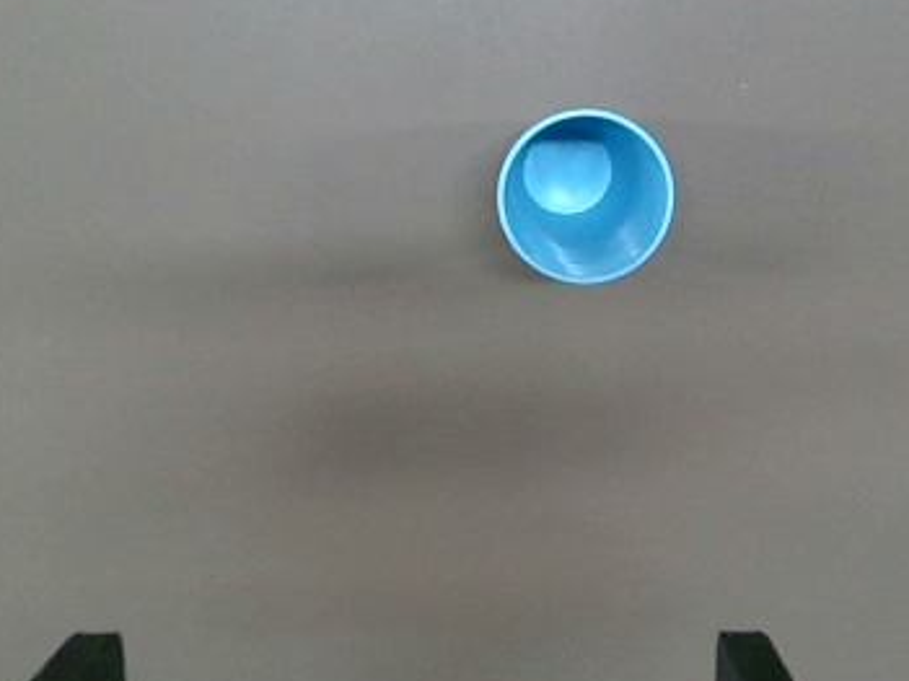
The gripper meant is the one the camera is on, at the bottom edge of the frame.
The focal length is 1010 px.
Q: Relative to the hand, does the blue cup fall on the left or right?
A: right
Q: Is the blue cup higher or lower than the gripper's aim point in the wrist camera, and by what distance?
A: 7.6 centimeters up
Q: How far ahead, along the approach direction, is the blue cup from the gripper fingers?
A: 37.7 centimeters
